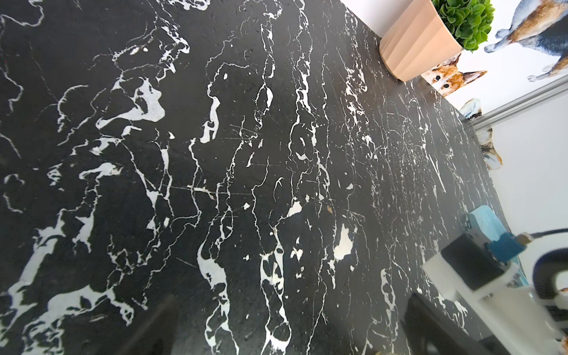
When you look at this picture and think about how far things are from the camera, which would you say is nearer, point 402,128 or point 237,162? Point 237,162
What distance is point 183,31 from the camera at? 24.4 cm
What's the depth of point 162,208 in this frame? 18.0 cm
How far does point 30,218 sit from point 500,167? 99.1 cm
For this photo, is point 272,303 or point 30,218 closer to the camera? Point 30,218
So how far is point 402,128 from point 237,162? 36.8 cm
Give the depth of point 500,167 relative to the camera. 69.9 cm
